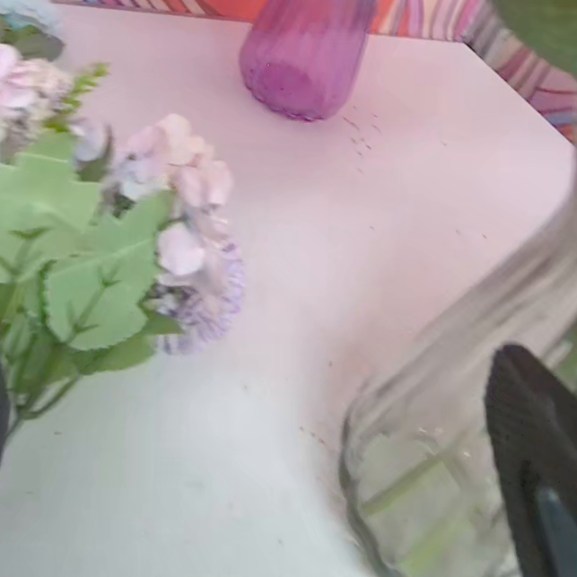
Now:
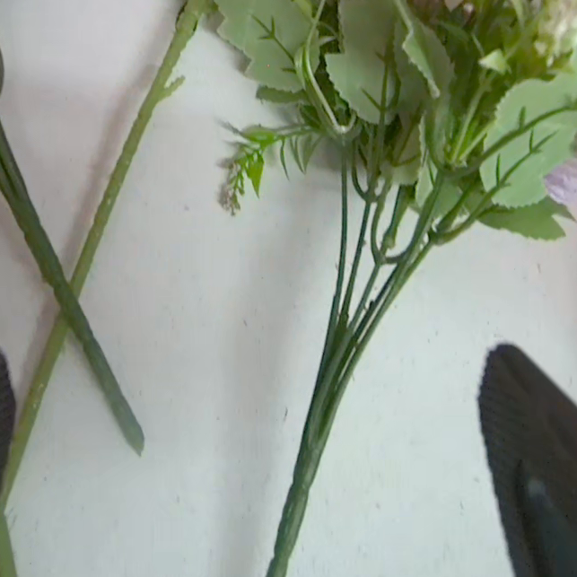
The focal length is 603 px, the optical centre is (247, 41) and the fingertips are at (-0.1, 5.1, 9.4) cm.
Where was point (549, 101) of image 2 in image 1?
[9, 242]
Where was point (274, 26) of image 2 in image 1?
out of view
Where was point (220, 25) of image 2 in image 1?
out of view
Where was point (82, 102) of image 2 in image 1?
out of view
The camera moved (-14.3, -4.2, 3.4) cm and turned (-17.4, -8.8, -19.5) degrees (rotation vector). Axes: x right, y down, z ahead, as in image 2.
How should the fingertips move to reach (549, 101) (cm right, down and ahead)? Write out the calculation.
In image 1: (9, 242)
Lens distortion: small
Corrected for the turn = (9, 242) rotated by (17.4, 8.8, 19.5) degrees = (97, -17)
Disparity in x = 97 - 549 = -452 px
Pixels from centre = 97 - 247 = -150 px
Depth = (focal length × move right - pixels from centre × move ahead) / disparity = (603 × (-14.3) - (-150) × 3.4) / (-452) = (-8622.9 - (-510)) / (-452) = -8112.9 / (-452) = 17.9 cm
Right of the camera = (x - centre x) × depth / focal length = (549 - 247) × 17.9 / 603 = 9.0 cm
Down from the camera = (y - centre y) × depth / focal length = (101 - 41) × 17.9 / 603 = 1.8 cm
From the fingertips = (right, down, depth) - fingertips = (9.0, 1.8, 17.9) - (-0.1, 5.1, 9.4) = (9.1, -3.3, 8.5) cm
Between the fingers? no
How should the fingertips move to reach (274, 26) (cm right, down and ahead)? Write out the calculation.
In image 1: out of view, so can't triangulate
Depth ≈ 25.7 cm
Right of the camera = (x - centre x) × depth / focal length = (274 - 247) × 25.7 / 603 = 1.2 cm
Down from the camera = (y - centre y) × depth / focal length = (26 - 41) × 25.7 / 603 = -0.6 cm
From the fingertips = (right, down, depth) - fingertips = (1.2, -0.6, 25.7) - (-0.1, 5.1, 9.4) = (1.3, -5.7, 16.3) cm
Between the fingers? no
